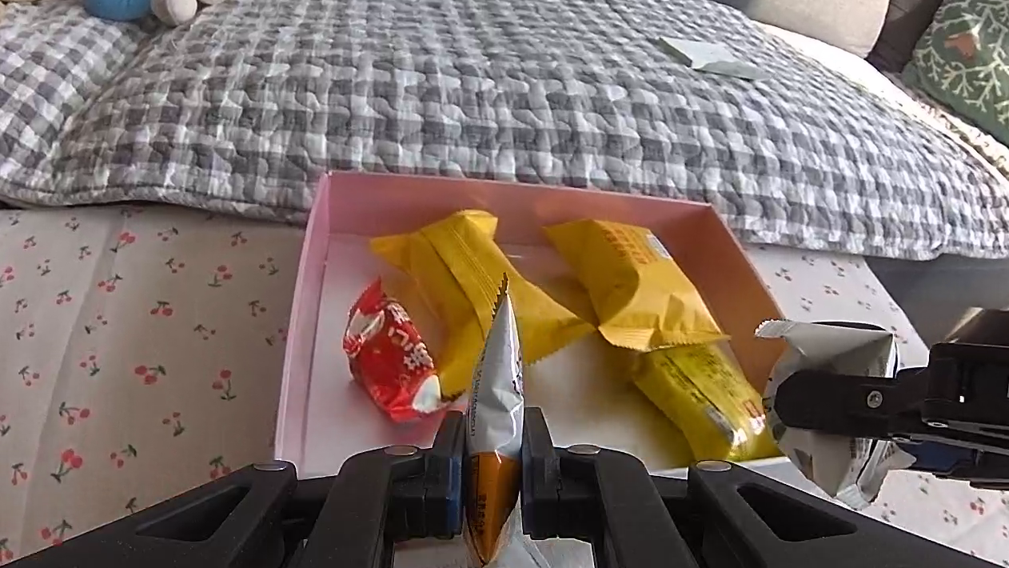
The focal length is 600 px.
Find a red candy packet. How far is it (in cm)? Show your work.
Location: (390, 364)
Edge pixels: (358, 298), (417, 417)
Size in the image = sqrt((417 - 358)^2 + (417 - 298)^2) = 133 px
Actual size ≈ 6.0 cm
Distance from the camera = focal length * actual size / size in the image = 600 * 6.0 / 133 = 27.1 cm
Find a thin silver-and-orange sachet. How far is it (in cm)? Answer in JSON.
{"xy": [496, 424], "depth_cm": 12.1}
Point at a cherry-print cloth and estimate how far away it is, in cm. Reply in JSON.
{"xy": [18, 336], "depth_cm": 25.0}
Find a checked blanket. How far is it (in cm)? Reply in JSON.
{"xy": [458, 80], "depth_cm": 41.1}
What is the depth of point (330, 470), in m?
0.239
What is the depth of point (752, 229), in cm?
41.5
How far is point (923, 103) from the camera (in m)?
0.835
